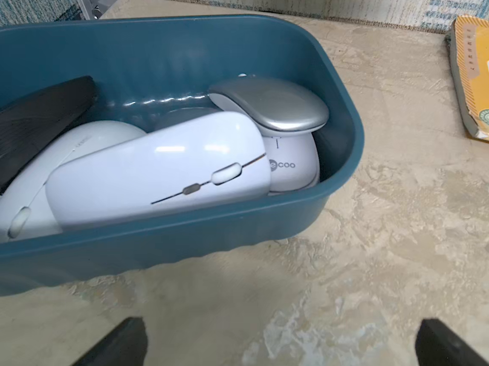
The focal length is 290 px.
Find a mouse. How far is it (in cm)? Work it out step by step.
Pixel: (194, 165)
Endpoints: (46, 188), (265, 150)
Size in pixels = √((265 − 46)² + (188 − 150)²) = 222 px
True size ≈ 10.5 cm
Depth = focal length × true size / size in pixels = 290 × 10.5 / 222 = 13.7 cm
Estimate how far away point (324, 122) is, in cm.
17.9
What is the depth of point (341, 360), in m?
0.147
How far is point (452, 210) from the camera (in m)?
0.206
